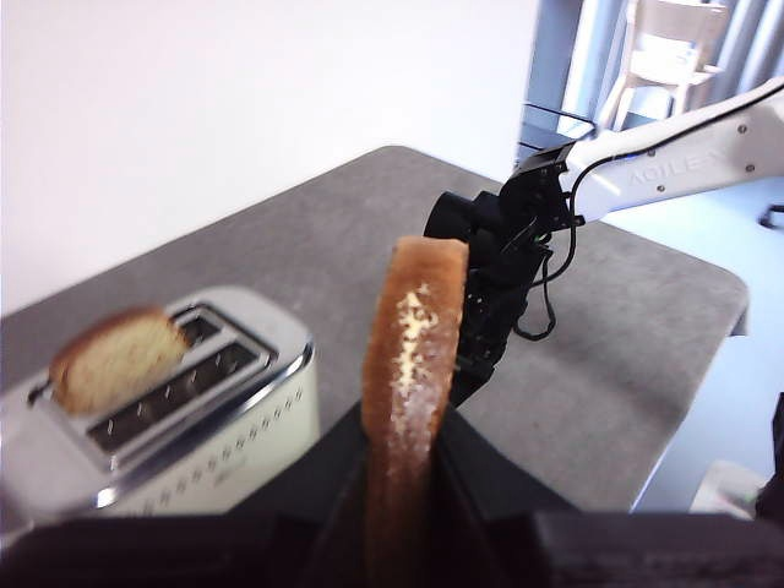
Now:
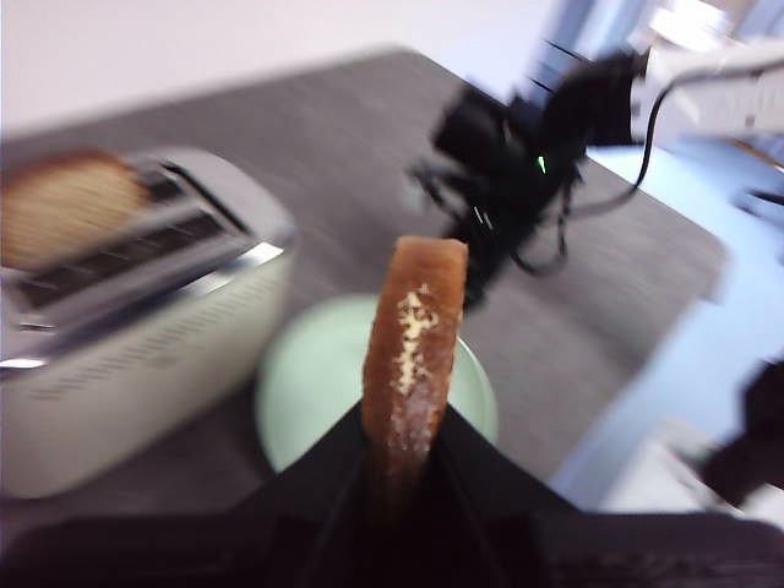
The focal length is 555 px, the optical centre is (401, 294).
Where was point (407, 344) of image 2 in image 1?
moved
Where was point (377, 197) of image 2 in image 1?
hidden
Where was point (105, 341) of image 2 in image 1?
[164, 470]
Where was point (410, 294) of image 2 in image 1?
moved
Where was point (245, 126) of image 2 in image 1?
[268, 251]
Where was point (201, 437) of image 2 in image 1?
hidden
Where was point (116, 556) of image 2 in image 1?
on the gripper
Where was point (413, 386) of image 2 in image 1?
moved
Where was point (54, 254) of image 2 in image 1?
[115, 400]
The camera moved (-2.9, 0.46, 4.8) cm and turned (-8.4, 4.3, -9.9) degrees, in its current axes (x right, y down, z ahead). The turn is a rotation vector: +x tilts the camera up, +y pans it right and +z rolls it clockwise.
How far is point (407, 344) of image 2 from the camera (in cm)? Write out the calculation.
In image 1: it moved, so can't triangulate
Depth by eye ≈ 9.8 cm
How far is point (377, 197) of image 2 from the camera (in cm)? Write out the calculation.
In image 1: hidden, so can't triangulate
Depth by eye ≈ 79.0 cm
